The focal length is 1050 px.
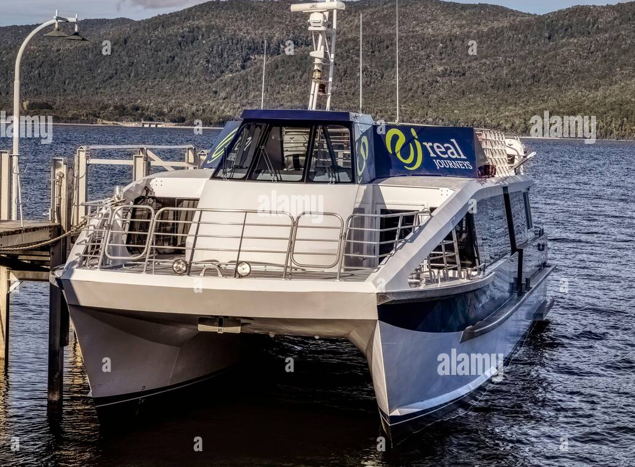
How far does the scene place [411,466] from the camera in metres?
13.2

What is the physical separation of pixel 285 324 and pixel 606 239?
28.0m

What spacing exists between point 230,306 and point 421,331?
2361 millimetres

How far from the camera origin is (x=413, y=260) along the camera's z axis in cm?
1216

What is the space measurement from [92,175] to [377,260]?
154 ft

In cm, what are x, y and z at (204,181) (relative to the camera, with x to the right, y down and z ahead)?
(-153, -71, 1420)

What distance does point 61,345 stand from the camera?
48.7 feet

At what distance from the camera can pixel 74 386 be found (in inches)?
639

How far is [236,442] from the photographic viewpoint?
543 inches

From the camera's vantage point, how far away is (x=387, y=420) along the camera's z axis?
41.5 ft

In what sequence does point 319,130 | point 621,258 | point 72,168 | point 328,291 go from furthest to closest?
point 621,258
point 72,168
point 319,130
point 328,291

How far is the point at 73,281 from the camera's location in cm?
1220

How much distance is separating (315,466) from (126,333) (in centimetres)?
288

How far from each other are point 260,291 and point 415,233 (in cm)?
217

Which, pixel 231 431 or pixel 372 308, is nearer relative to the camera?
pixel 372 308

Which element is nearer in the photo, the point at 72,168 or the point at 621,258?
the point at 72,168

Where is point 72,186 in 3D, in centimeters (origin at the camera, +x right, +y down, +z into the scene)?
(-364, -70, 1556)

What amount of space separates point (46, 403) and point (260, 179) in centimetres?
488

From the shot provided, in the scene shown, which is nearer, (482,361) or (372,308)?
(372,308)

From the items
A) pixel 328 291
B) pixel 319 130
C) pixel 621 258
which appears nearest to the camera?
pixel 328 291

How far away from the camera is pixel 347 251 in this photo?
517 inches

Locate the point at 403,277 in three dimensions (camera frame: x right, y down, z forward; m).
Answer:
(0.97, 0.49, 11.93)

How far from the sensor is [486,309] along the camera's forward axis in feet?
49.1
